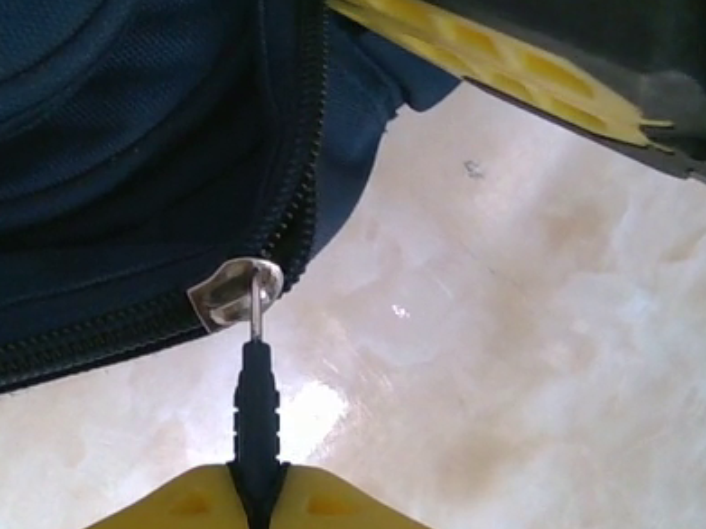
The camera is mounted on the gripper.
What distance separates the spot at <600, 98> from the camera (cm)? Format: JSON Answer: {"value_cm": 8.7}
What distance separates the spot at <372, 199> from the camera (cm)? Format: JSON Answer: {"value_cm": 17.6}
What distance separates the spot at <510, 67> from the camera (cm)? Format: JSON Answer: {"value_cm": 9.8}
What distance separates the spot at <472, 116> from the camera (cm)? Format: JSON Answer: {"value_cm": 18.9}
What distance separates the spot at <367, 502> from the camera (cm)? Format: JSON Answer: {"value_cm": 8.2}
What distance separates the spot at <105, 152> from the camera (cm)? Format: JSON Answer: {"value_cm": 13.0}
